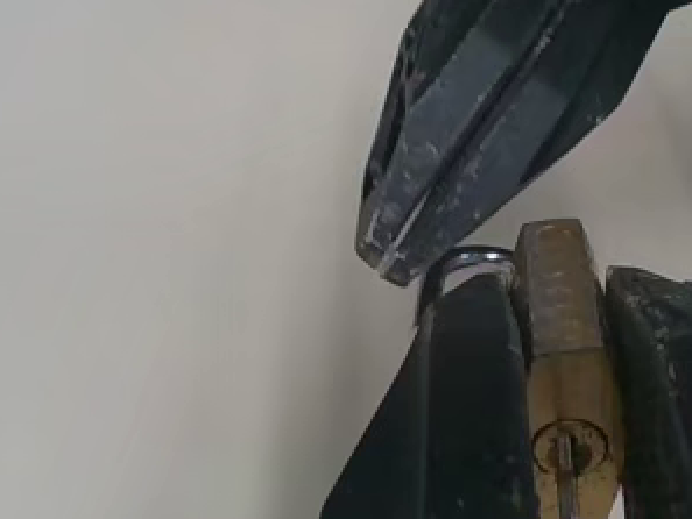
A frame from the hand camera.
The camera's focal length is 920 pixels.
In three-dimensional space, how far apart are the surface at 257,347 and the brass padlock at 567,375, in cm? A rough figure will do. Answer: 19cm.
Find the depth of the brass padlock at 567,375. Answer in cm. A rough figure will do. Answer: 9cm.
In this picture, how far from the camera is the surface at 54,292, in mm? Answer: 295mm.
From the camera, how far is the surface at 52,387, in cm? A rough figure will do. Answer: 27cm.
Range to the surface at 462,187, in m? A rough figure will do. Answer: 0.13m.
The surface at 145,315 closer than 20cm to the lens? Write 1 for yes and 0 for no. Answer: 0
